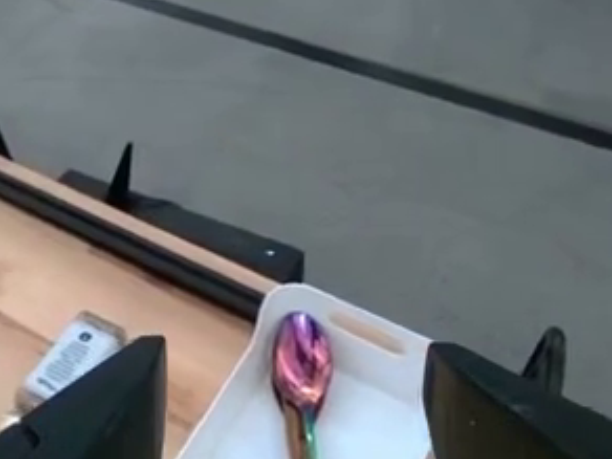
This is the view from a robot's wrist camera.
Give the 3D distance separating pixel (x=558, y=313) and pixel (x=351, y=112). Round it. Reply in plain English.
Straight line: 3 feet.
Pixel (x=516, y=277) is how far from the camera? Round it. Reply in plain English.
Its depth is about 5 feet.
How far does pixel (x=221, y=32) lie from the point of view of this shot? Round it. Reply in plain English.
The camera is 8 feet from pixel (x=221, y=32).
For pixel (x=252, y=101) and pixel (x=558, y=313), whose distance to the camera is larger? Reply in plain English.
Pixel (x=252, y=101) is more distant.
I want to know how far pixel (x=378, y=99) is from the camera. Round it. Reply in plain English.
The camera is 7 feet from pixel (x=378, y=99).
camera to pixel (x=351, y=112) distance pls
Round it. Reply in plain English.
About 7 feet from the camera.
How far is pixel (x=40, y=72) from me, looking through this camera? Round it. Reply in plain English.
The camera is 7 feet from pixel (x=40, y=72).
